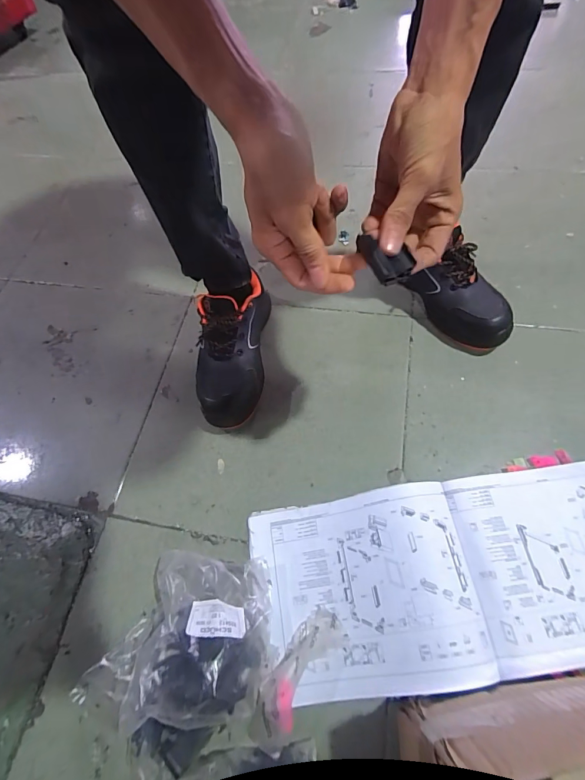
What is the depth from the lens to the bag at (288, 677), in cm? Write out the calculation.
Opposite edges: (331, 612), (258, 745)
True span parallel to the image plane ≈ 16.8 cm
Span in the image = sqrt((331 - 258)^2 + (745 - 612)^2) = 152 px
Focal length ≈ 390 px
Depth = focal length * true span / span in the image = 390 * 16.8 / 152 = 43.1 cm
